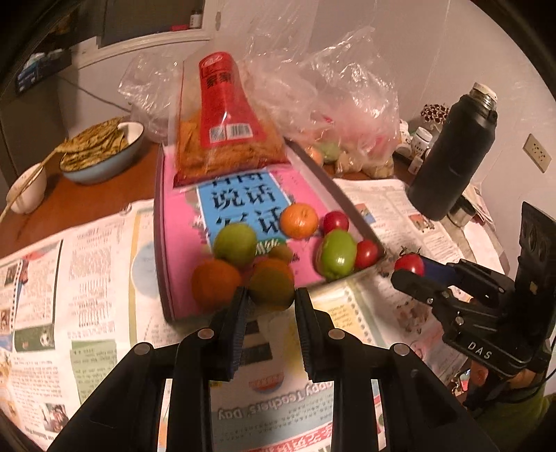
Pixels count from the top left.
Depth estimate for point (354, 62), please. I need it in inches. 9.8 in.
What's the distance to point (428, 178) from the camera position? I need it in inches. 12.3 in.
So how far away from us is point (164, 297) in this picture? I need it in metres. 0.152 m.
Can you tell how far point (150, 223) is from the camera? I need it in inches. 9.3 in.
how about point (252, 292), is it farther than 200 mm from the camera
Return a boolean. False
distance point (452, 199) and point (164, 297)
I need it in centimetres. 46.9 cm.
